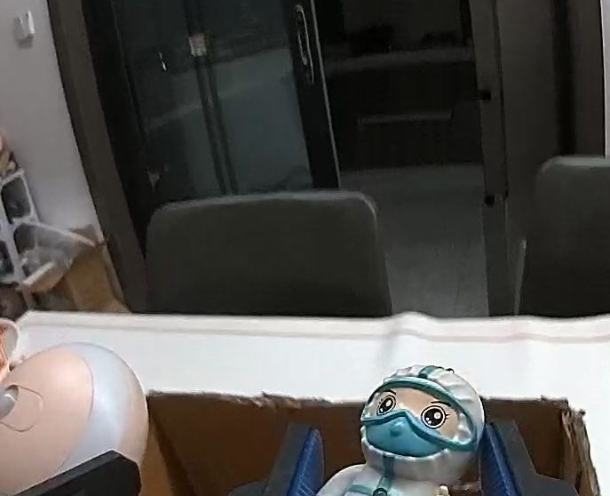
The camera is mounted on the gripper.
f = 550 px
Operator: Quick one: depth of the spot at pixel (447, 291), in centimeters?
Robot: The estimated depth of the spot at pixel (447, 291) from the camera is 200.5cm.
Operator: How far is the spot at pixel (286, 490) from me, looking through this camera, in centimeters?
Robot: The camera is separated from the spot at pixel (286, 490) by 9.0cm.
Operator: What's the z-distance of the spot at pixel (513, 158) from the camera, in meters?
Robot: The spot at pixel (513, 158) has a depth from the camera of 1.481m.
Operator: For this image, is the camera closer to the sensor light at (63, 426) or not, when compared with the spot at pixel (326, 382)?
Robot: Yes
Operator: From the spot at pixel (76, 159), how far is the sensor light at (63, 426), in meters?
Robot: distance from the spot at pixel (76, 159) to the sensor light at (63, 426) is roughly 1.760m
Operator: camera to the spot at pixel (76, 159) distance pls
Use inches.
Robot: The spot at pixel (76, 159) is at a depth of 67.7in.
